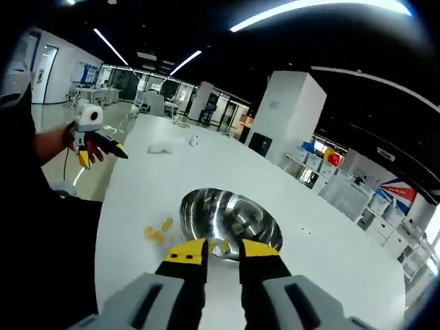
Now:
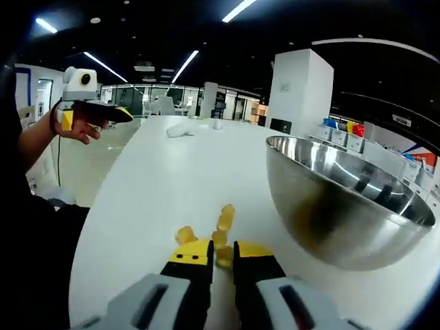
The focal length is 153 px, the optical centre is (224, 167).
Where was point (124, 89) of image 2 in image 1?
[123, 71]
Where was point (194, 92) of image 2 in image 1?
[189, 88]
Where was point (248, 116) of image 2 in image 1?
[236, 121]
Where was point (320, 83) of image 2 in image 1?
[310, 107]
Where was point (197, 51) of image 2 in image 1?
[200, 52]
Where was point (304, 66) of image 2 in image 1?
[297, 88]
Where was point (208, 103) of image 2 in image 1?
[200, 103]
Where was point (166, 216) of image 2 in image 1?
[140, 217]
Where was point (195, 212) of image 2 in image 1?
[154, 217]
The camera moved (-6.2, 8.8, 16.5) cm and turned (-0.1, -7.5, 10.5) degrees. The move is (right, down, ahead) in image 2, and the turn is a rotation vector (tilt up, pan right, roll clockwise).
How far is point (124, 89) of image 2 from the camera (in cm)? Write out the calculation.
In image 1: (123, 71)
Lens distortion: too large to triangulate
Depth by eye ≈ 506.9 cm
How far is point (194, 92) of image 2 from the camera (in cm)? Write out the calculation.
In image 1: (189, 88)
Lens distortion: too large to triangulate
Depth by eye ≈ 591.0 cm
